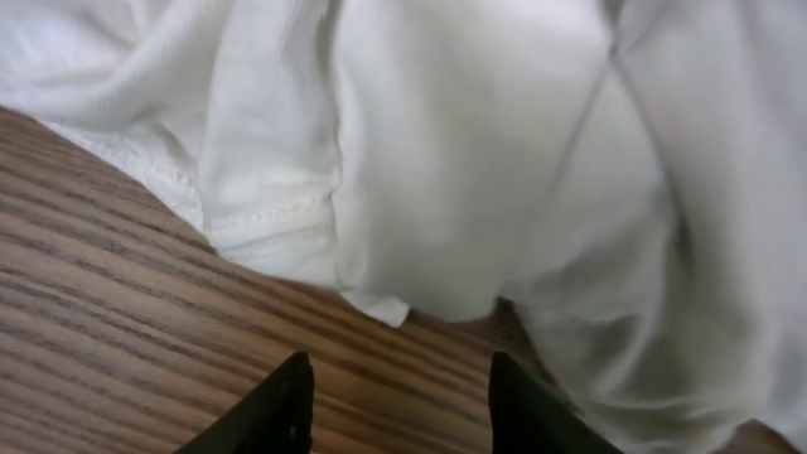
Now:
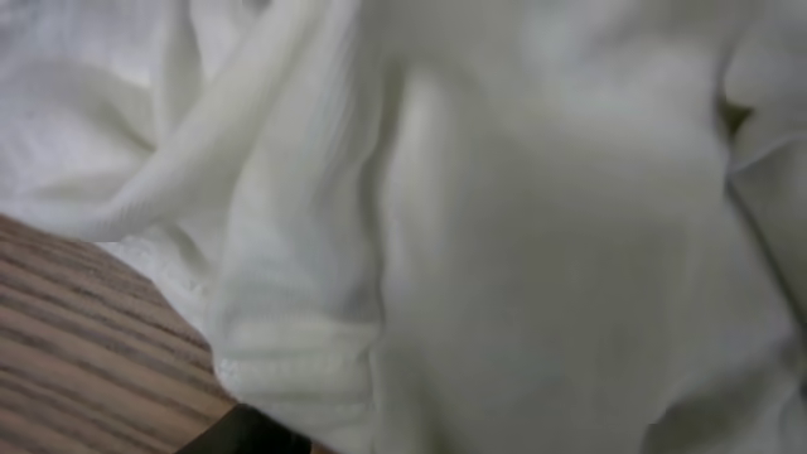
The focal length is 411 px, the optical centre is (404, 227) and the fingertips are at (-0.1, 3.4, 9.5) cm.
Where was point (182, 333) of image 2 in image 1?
[172, 231]
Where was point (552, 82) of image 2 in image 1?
out of view
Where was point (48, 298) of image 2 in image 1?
[41, 202]
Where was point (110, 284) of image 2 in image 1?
[101, 188]
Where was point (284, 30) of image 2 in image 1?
out of view
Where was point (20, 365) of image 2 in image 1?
[21, 266]
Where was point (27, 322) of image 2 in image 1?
[23, 225]
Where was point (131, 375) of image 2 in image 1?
[127, 272]
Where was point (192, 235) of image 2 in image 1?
[175, 132]
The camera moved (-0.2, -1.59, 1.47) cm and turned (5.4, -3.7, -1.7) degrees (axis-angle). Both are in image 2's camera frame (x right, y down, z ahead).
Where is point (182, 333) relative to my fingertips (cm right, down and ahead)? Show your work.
Same point in image 1: (172, 231)
Lens distortion: small
Corrected for the turn = (172, 231) rotated by (-5.4, 3.7, 1.7) degrees = (204, 263)
Shift in y = 263 - 333 = -70 px
Pixels from centre = 263 - 227 = 36 px
Depth = (focal length * move down - pixels from centre * move ahead) / shift = (411 * (-1.59) - 36 * 1.47) / (-70) = (-653.49 - 52.92) / (-70) = -706.41 / (-70) = 10.1 cm
Right of the camera = (x - centre x) * depth / focal length = (182 - 404) * 10.1 / 411 = -5.5 cm
Down from the camera = (y - centre y) * depth / focal length = (333 - 227) * 10.1 / 411 = 2.6 cm
Offset = (right, down, depth) - fingertips = (-5.5, 2.6, 10.1) - (-0.1, 3.4, 9.5) = (-5.4, -0.8, 0.6) cm
Between the fingers? no
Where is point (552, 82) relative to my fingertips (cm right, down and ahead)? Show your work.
Same point in image 1: out of view, so can't triangulate
Depth by eye ≈ 9.0 cm
Right of the camera = (x - centre x) * depth / focal length = (552 - 404) * 9.0 / 411 = 3.2 cm
Down from the camera = (y - centre y) * depth / focal length = (82 - 227) * 9.0 / 411 = -3.2 cm
Offset = (right, down, depth) - fingertips = (3.2, -3.2, 9.0) - (-0.1, 3.4, 9.5) = (3.3, -6.6, -0.5) cm
Between the fingers? no
